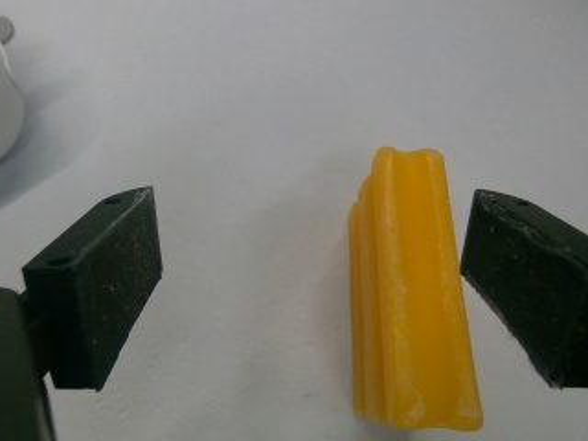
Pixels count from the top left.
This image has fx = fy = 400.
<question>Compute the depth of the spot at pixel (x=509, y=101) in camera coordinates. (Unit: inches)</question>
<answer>Its depth is about 10.5 inches.</answer>
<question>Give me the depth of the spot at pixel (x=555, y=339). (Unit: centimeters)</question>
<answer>It's about 7.6 centimeters away.</answer>
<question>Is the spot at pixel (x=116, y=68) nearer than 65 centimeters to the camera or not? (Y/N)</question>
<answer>Y.</answer>
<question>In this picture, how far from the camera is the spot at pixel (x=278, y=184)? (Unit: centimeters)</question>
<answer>Depth: 23.7 centimeters.</answer>
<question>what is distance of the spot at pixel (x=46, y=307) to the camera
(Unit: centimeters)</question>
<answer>Around 6.9 centimeters.</answer>
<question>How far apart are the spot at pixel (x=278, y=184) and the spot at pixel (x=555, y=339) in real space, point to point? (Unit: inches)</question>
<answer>Around 7.0 inches.</answer>
